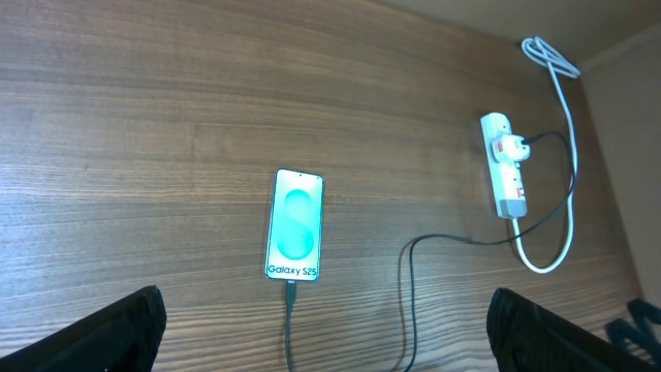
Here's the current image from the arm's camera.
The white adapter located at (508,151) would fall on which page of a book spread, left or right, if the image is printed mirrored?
left
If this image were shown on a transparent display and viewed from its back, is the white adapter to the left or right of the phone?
left
